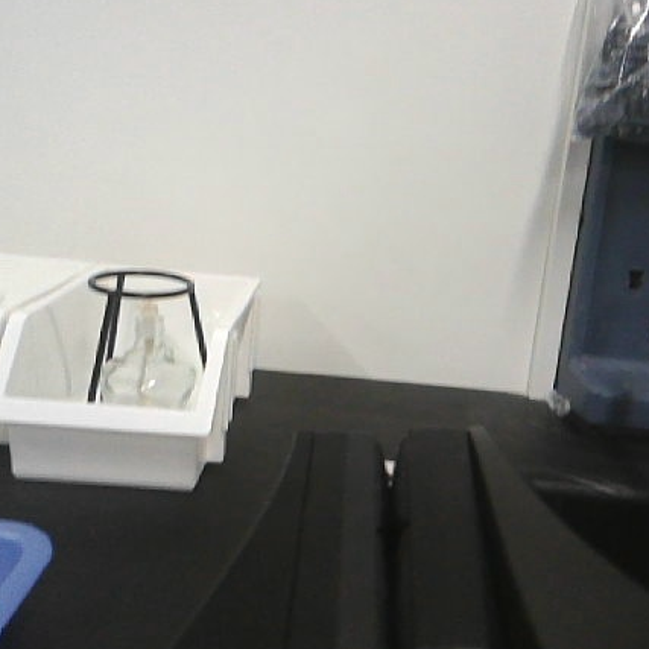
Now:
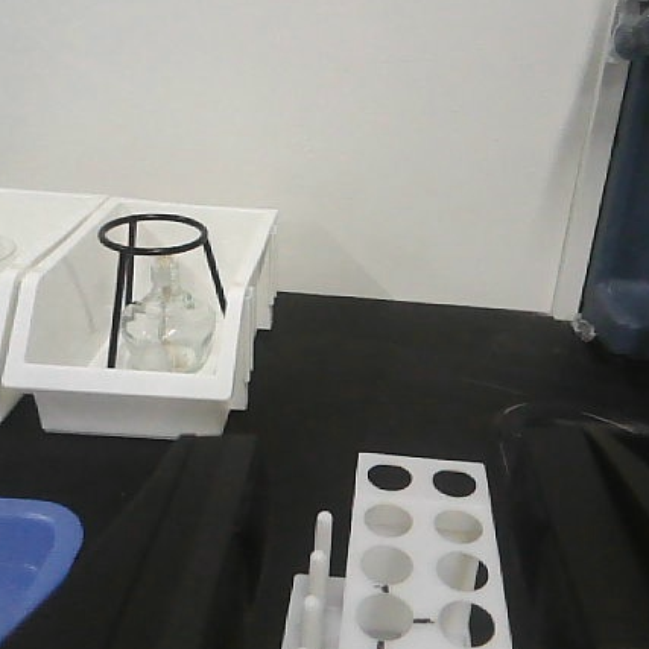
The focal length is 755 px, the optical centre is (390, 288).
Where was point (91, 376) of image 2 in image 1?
[70, 411]
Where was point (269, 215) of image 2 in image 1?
[253, 282]
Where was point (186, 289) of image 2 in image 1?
[168, 344]
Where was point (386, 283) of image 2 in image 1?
[365, 361]
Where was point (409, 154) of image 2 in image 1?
[388, 233]
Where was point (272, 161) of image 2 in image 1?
[257, 239]
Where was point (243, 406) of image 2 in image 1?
[220, 457]
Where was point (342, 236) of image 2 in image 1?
[322, 313]
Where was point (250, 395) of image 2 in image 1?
[226, 447]
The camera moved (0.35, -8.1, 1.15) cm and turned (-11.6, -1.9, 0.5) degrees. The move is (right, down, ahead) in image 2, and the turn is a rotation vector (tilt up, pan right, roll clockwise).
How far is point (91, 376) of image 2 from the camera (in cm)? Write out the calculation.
Match in image 1: (70, 411)
Lens distortion: small
Corrected for the turn = (70, 411) rotated by (11.6, 1.9, -0.5) degrees = (103, 259)
Parallax in y = 259 - 376 = -117 px
Pixels from centre = 259 - 288 = -29 px
Depth = (focal length * move down - pixels from centre * move ahead) / parallax = (755 * (-8.1) - (-29) * 1.15) / (-117) = (-6115.5 - (-33.35)) / (-117) = -6082.15 / (-117) = 52.0 cm
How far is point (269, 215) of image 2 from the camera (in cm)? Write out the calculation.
Match in image 1: (253, 282)
Lens distortion: small
Corrected for the turn = (253, 282) rotated by (11.6, 1.9, -0.5) degrees = (275, 128)
Parallax in y = 128 - 215 = -87 px
Pixels from centre = 128 - 288 = -160 px
Depth = (focal length * move down - pixels from centre * move ahead) / parallax = (755 * (-8.1) - (-160) * 1.15) / (-87) = (-6115.5 - (-184)) / (-87) = -5931.5 / (-87) = 68.2 cm
